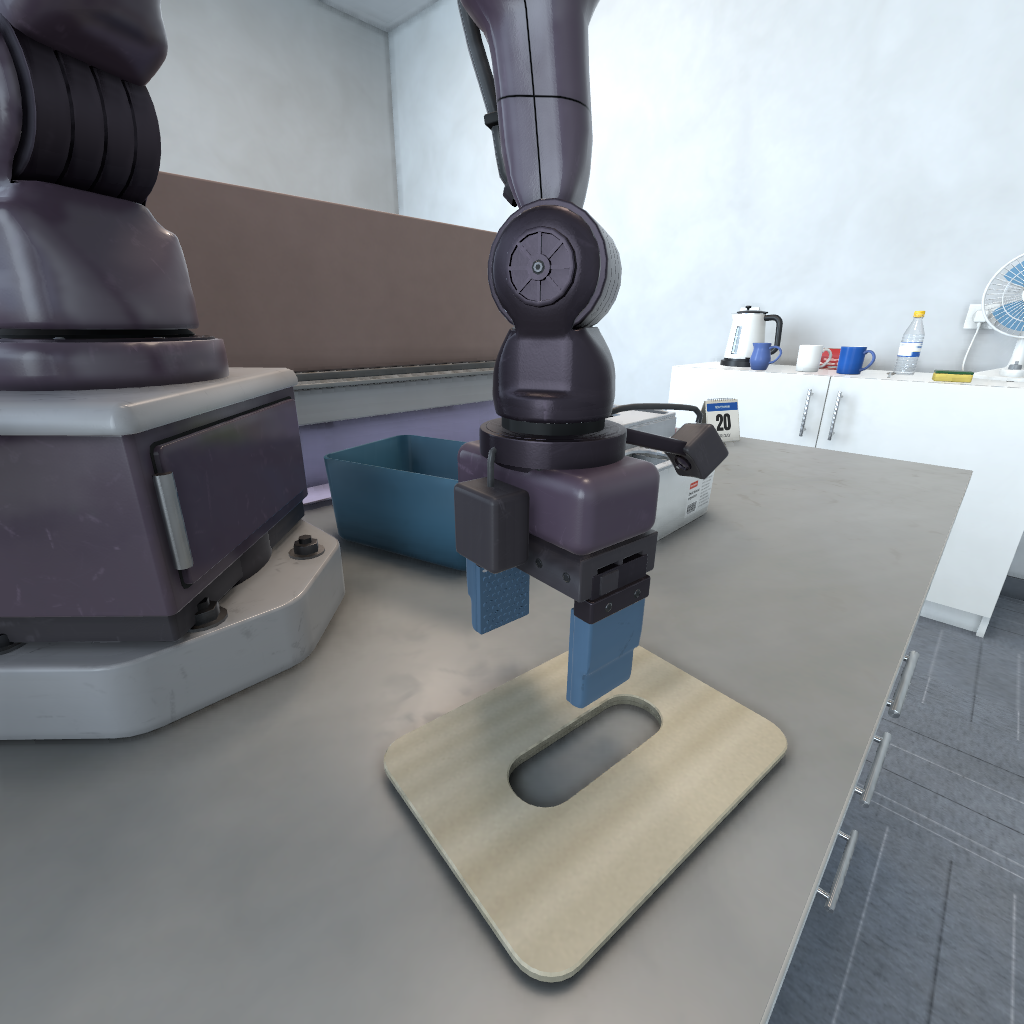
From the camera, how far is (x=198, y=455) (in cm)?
27.9

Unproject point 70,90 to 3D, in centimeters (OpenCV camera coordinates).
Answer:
(-21.3, -20.3, 24.6)

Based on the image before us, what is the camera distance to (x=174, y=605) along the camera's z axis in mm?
265

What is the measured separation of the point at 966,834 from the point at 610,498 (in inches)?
53.98

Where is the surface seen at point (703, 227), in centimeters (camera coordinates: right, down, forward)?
(89.3, -132.7, 238.2)

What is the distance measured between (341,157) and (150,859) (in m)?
4.196

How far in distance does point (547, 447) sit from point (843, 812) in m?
0.217

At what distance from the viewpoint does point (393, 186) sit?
146.84 inches

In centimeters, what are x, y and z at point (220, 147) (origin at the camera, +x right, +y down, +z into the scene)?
(-167.2, -209.1, 292.9)

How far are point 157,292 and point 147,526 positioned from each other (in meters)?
0.141

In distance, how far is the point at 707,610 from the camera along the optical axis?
0.402 m

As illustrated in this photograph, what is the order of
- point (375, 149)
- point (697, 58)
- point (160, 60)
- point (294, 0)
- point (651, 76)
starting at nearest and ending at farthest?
point (160, 60), point (697, 58), point (651, 76), point (294, 0), point (375, 149)

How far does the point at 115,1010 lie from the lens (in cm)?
16.6

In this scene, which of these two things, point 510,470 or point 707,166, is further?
point 707,166

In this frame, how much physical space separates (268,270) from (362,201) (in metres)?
3.653

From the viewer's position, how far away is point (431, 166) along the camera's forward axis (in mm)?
3468

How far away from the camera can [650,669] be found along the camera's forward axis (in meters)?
0.321

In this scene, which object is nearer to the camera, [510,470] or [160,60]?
[510,470]

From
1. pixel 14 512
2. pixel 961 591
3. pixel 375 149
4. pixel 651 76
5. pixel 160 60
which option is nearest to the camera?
pixel 14 512

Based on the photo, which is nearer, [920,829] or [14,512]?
[14,512]

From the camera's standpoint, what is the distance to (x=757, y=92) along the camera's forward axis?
2.113 meters

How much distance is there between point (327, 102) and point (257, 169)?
0.687 meters

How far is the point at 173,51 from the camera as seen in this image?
268.4 cm
